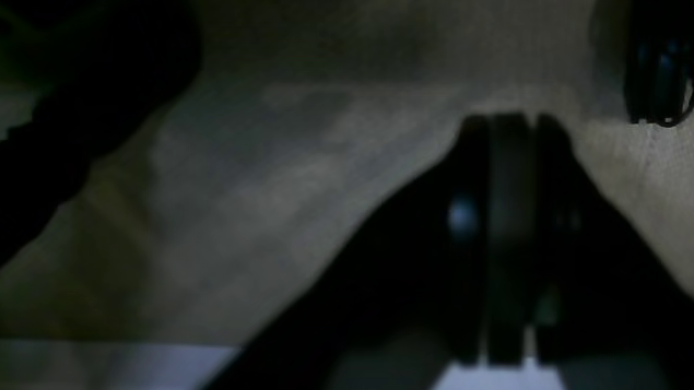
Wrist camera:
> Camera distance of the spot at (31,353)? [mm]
1328 mm
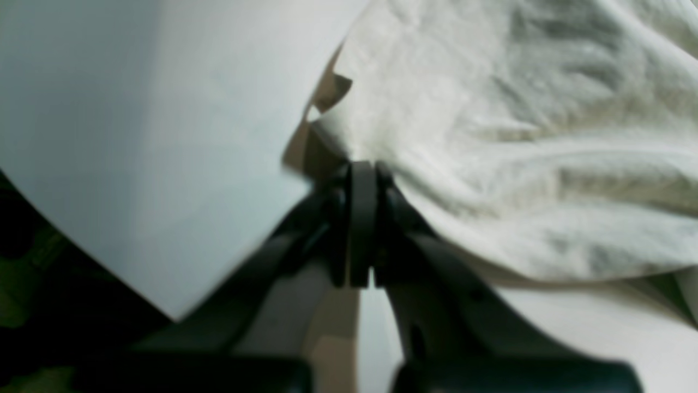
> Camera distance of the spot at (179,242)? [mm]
108 mm
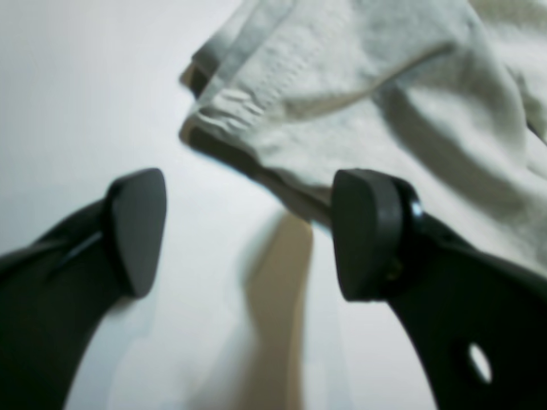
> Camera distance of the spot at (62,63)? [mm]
116 mm
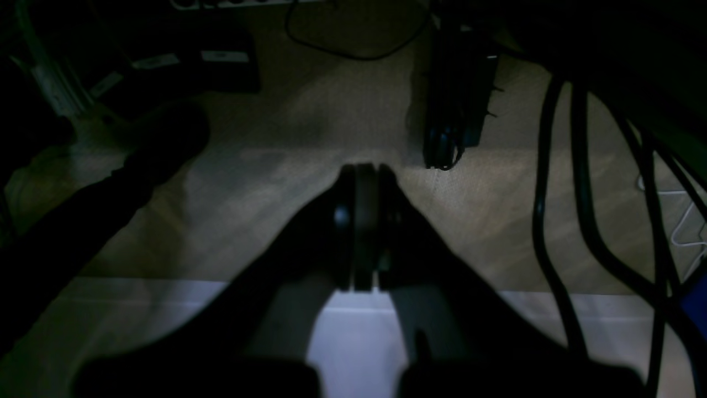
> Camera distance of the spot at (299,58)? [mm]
633 mm
